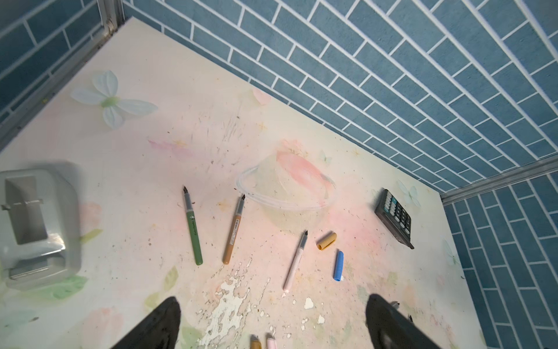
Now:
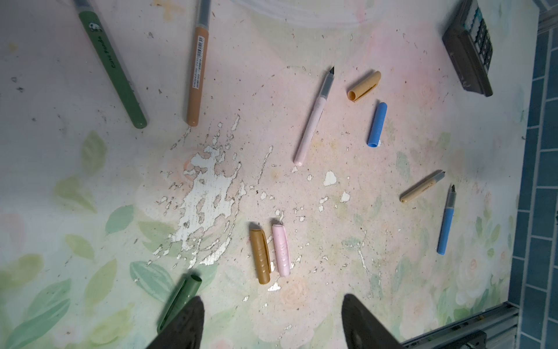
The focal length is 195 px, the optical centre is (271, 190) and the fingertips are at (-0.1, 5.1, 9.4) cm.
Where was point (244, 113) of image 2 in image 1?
[255, 256]
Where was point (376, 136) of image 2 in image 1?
[339, 273]
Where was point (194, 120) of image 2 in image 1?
[227, 261]
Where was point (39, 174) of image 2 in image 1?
[141, 290]
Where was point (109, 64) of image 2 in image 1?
[193, 233]
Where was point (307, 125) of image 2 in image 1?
[292, 264]
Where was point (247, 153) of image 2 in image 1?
[254, 282]
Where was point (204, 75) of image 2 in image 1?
[236, 236]
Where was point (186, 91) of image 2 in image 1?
[225, 244]
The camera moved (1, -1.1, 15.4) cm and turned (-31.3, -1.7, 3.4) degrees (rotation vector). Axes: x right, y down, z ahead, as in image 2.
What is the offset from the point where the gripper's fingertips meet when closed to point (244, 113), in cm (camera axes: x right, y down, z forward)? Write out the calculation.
In image 1: (255, 256)
Lens distortion: small, but non-square pixels can throw off triangulation
Depth by eye ≈ 20.6 cm
Right of the camera ≈ -2.8 cm
Down from the camera ≈ -7.6 cm
From the fingertips = (right, down, depth) − fingertips = (-2.8, -7.6, 20.6) − (-0.1, 5.1, 9.4) = (-2.7, -12.7, 11.2) cm
Between the fingers? no
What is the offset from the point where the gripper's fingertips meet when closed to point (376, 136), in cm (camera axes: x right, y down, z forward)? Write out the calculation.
In image 1: (339, 273)
Lens distortion: small
With the camera's turn undone = (339, 273) rotated by (31.3, 1.7, -3.4) degrees = (342, 158)
Disparity in x = 342 − 376 = -34 px
Pixels from centre = 342 − 271 = 71 px
Depth = (focal length × move right − pixels from centre × move ahead) ÷ disparity = (195 × 1 − 71 × 15.4) ÷ (-34) = (195 − 1093.4) ÷ (-34) = -898.4 ÷ (-34) = 26.4 cm
Right of the camera ≈ 14.2 cm
Down from the camera ≈ -6.8 cm
From the fingertips = (right, down, depth) − fingertips = (14.2, -6.8, 26.4) − (-0.1, 5.1, 9.4) = (14.3, -11.9, 17.0) cm
Between the fingers? no
